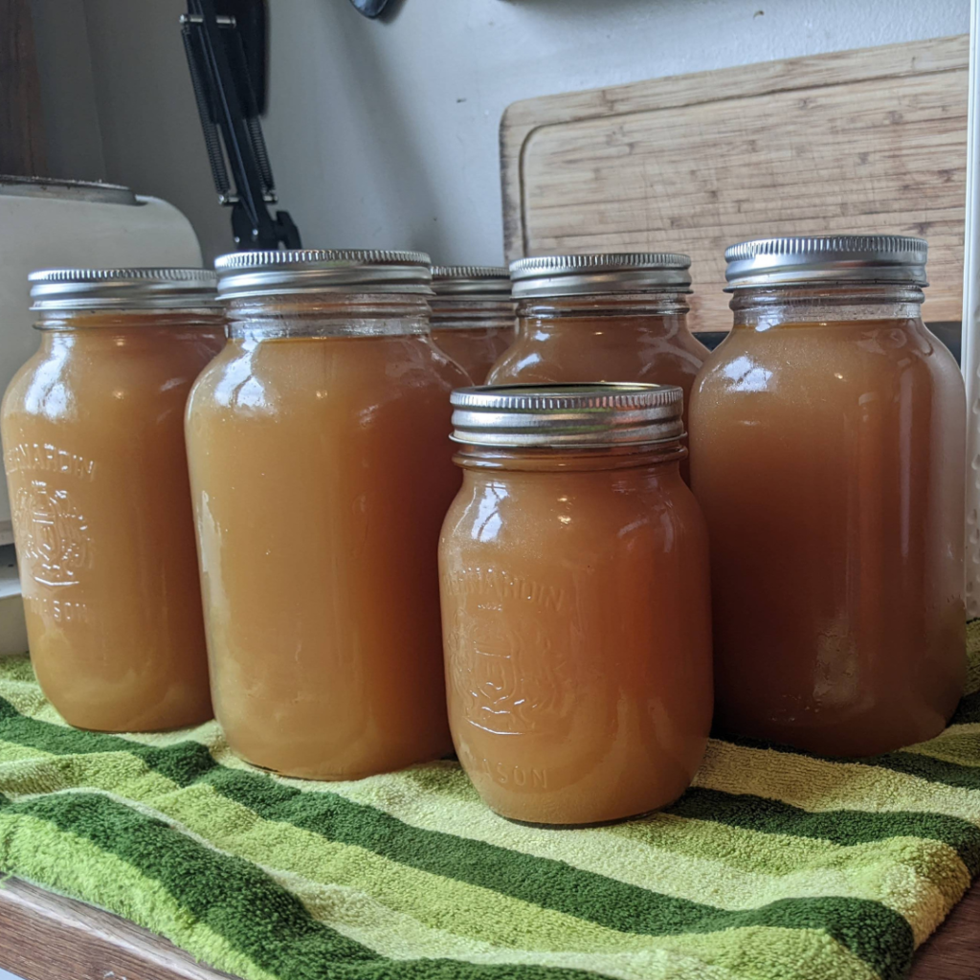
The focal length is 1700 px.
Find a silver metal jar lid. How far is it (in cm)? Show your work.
Pixel: (567, 414)
Edges: (454, 416), (681, 412)
Size in pixels = √((681 - 454)² + (416 - 412)²) = 227 px
Physical size ≈ 7.2 cm
Distance = focal length · physical size / size in pixels = 1700 · 7.2 / 227 = 53.9 cm
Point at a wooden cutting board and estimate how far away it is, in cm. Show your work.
Pixel: (747, 161)
Edges: (504, 180), (964, 145)
Size in pixels = √((964 - 504)² + (180 - 145)²) = 461 px
Physical size ≈ 22.1 cm
Distance = focal length · physical size / size in pixels = 1700 · 22.1 / 461 = 81.5 cm
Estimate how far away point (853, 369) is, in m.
0.580
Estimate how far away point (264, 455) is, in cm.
59.1
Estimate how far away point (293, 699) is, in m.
0.607
